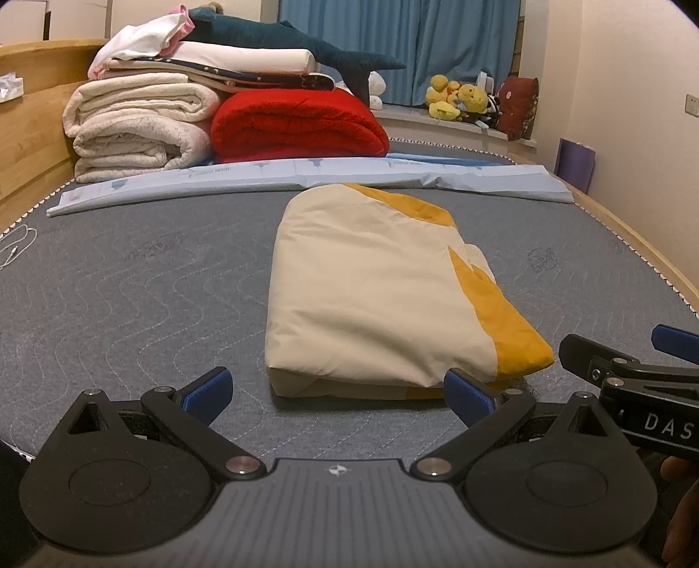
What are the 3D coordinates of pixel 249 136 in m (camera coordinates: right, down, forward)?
(-0.284, -0.482, 0.910)

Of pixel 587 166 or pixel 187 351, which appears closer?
pixel 187 351

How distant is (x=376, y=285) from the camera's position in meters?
0.368

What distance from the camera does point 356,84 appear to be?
104.0cm

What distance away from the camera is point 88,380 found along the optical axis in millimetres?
311

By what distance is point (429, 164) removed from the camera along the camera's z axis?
1.023 meters

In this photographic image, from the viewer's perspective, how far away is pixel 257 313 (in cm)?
43.9

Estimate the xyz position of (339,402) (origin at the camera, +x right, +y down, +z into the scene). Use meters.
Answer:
(-0.001, 0.117, 0.331)

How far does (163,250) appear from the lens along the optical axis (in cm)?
56.0

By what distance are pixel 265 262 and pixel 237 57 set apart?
82.0 cm

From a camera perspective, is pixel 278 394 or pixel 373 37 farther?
pixel 373 37

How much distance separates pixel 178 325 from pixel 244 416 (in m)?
0.178

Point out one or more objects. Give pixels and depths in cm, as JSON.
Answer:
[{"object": "grey mattress", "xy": [130, 279], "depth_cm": 48.3}, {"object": "cream-and-yellow garment", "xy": [375, 288], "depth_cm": 36.6}]

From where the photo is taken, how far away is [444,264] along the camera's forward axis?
1.416ft

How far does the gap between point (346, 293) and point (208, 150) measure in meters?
0.863

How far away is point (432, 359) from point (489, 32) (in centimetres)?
243.5

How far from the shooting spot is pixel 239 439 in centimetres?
28.7

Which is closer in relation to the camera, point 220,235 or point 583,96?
point 220,235
